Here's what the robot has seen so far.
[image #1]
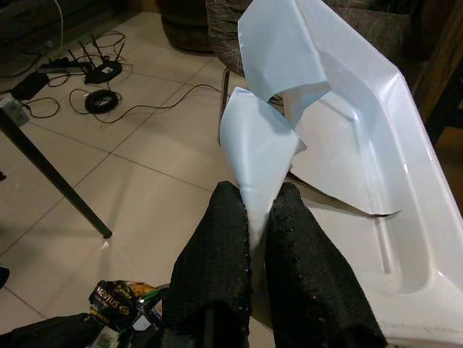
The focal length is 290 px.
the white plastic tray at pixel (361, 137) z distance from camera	21.4 cm
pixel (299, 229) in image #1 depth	6.6 cm
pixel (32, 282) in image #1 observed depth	84.5 cm
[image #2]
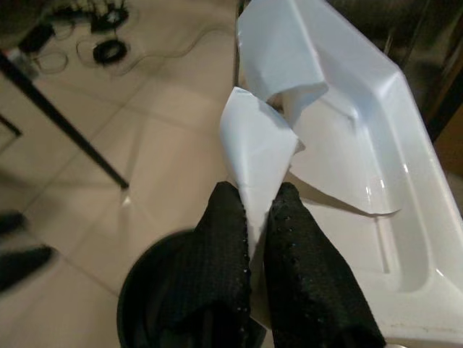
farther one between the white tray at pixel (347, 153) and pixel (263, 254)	the white tray at pixel (347, 153)
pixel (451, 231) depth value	14.2 cm
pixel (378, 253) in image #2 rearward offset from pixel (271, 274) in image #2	7.8 cm
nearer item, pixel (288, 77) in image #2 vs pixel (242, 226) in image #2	pixel (242, 226) in image #2
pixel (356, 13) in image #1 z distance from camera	87.5 cm
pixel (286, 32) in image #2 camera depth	10.6 cm
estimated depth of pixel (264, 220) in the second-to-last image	7.5 cm
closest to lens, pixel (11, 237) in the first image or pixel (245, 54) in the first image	pixel (245, 54) in the first image
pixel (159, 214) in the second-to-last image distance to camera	94.2 cm
